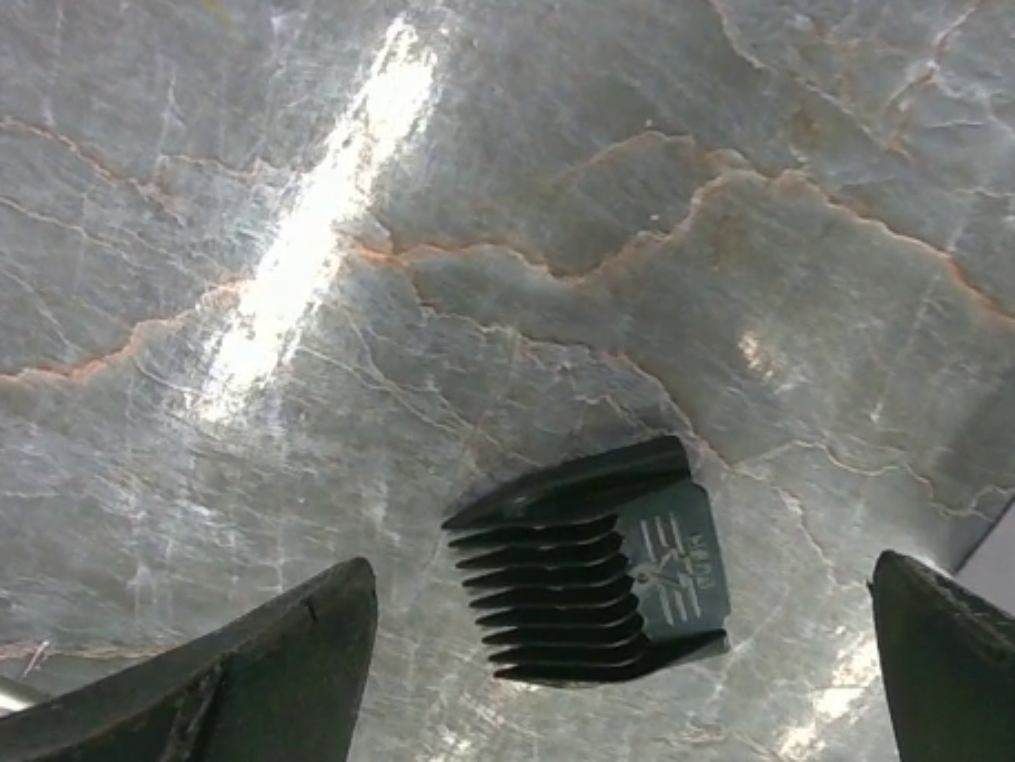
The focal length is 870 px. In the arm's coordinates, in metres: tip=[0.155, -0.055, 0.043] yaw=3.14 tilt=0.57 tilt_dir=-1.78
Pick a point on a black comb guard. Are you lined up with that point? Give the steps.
Black comb guard: at (596, 563)
Going straight down, the gripper lands at: (608, 531)
Error right in the picture ~ -0.003 m
Error up in the picture ~ -0.006 m
Picture right, in the arm's axes = (cos(yaw), sin(yaw)) = (cos(3.14), sin(3.14)) = (-1.000, 0.002)
Picture up, in the arm's axes = (-sin(yaw), cos(yaw)) = (-0.002, -1.000)
Move = error right * picture right + error up * picture up = -0.003 * (-1.000, 0.002) + (-0.006) * (-0.002, -1.000) = (0.003, 0.006) m
Goal = tip + move = (0.155, -0.055) + (0.003, 0.006) = (0.158, -0.049) m
Length of the move = sqrt(0.003**2 + 0.006**2) = 0.007 m
Lined up (within 0.02 m)? 0.007 < 0.02, so yes
